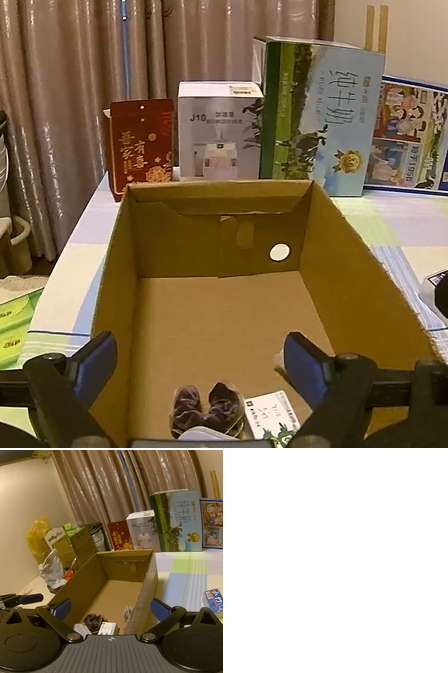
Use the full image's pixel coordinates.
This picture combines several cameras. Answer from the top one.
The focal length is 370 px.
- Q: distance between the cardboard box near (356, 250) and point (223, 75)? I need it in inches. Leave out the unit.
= 50.1
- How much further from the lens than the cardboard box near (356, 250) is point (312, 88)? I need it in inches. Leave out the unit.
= 9.5
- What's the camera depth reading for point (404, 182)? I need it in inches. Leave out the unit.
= 27.7
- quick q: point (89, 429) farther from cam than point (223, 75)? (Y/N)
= N
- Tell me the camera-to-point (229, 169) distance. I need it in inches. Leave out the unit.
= 24.9
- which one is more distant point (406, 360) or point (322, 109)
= point (322, 109)
